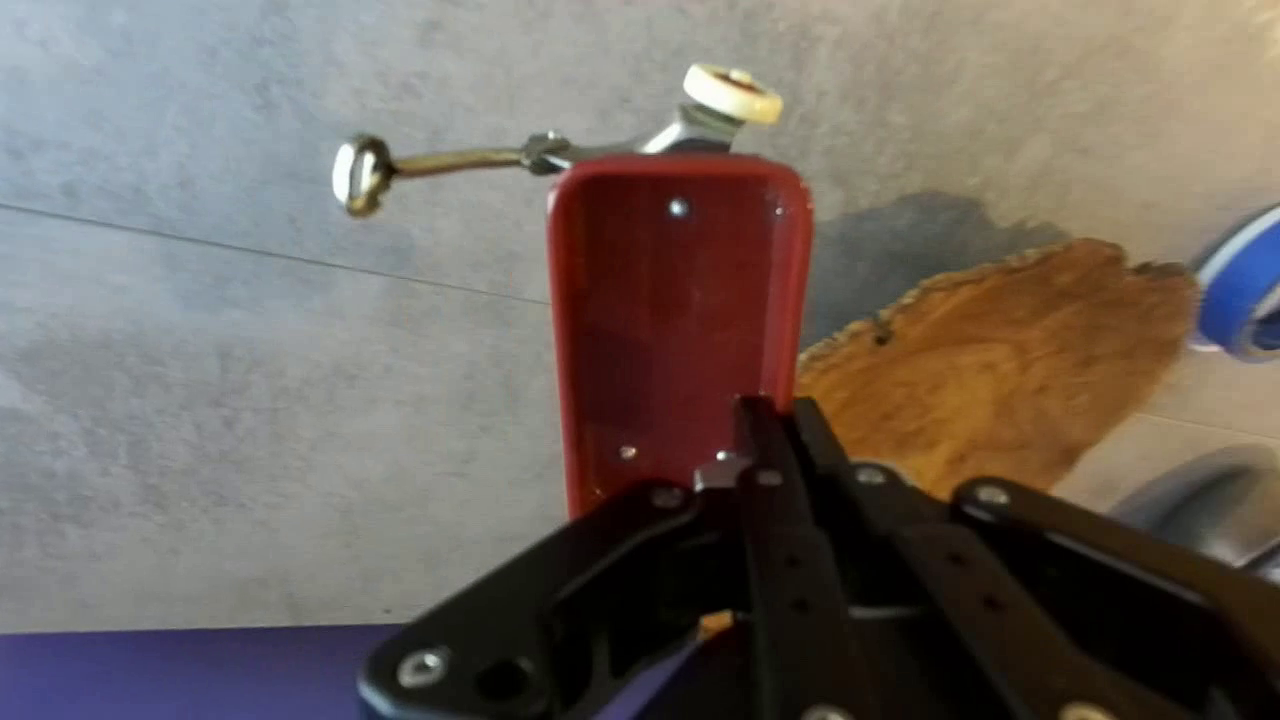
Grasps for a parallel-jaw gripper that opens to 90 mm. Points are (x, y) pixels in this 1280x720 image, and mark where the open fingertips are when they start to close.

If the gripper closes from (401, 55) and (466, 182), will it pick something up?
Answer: No

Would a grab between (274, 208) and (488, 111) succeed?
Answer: Yes

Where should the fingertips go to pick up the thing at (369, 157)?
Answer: [[350, 97], [420, 217]]

